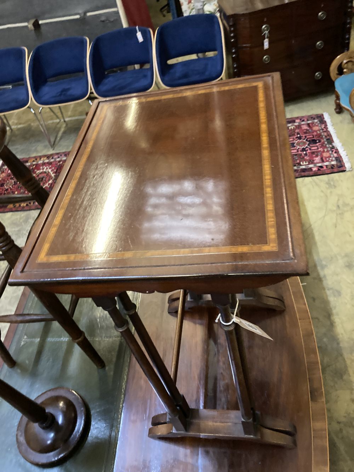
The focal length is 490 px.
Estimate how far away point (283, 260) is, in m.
0.703
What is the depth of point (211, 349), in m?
1.171
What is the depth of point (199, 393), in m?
1.093
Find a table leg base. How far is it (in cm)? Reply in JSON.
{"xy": [226, 428], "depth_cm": 96.1}
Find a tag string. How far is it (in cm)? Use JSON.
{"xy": [233, 316], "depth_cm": 76.5}
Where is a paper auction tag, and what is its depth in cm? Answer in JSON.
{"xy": [251, 327], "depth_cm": 80.6}
